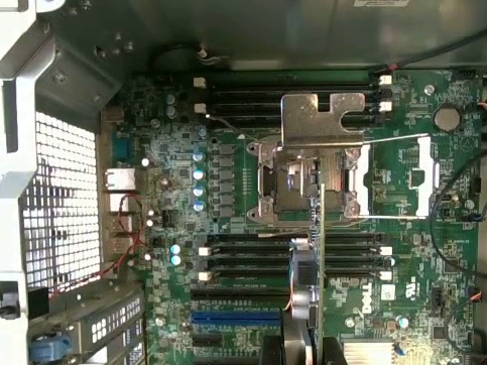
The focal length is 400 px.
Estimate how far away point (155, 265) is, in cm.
34.3
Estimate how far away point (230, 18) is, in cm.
24.2
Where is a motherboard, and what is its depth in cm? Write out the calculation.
Pixel: (222, 213)
Opposite edges: (115, 231), (476, 231)
Span in pixels = 476 − 115 = 361 px
Real span ≈ 29.9 cm
Distance = focal length × real span ÷ span in pixels = 400 × 29.9 ÷ 361 = 33.1 cm
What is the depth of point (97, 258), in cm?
30.0
